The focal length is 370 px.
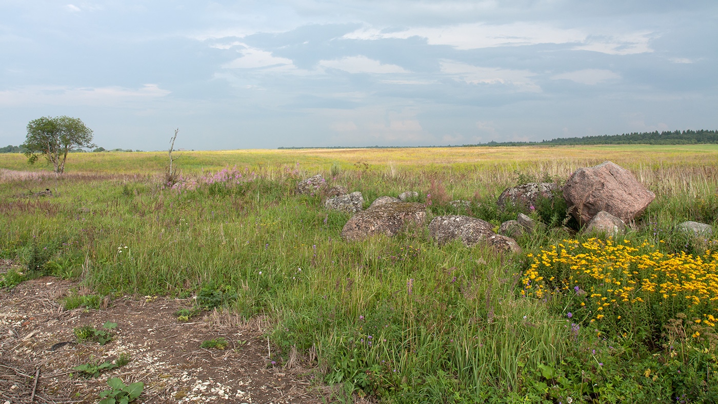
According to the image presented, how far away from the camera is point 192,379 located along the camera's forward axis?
2.94 m

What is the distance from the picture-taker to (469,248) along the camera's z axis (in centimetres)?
545

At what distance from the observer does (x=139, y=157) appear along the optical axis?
49531 millimetres

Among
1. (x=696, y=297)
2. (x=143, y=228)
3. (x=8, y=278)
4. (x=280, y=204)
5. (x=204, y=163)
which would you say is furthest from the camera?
(x=204, y=163)

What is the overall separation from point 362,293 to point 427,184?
8.01 meters

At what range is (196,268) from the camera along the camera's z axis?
4898 mm

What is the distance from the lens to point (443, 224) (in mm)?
6207

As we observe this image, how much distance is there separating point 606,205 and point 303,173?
30.2ft

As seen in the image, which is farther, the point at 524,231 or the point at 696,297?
the point at 524,231

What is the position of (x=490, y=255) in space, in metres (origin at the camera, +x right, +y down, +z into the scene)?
(1.78, 0.73, 4.96)

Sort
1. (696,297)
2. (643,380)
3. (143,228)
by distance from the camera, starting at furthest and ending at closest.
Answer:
(143,228), (696,297), (643,380)

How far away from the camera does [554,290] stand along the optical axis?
421cm

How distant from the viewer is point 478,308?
11.5 ft

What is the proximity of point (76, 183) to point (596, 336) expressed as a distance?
18425mm

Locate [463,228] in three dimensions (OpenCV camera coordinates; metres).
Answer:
(1.68, 0.43, 5.90)

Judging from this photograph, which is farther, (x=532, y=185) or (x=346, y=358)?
(x=532, y=185)

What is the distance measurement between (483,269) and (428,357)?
1.93 metres

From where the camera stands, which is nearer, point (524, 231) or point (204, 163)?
point (524, 231)

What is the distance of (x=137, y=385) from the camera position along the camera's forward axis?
108 inches

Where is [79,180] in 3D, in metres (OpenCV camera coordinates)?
(-12.80, -1.00, 16.78)

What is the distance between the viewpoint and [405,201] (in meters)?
8.24

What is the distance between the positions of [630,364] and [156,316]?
4587mm

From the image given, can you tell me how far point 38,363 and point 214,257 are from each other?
225cm
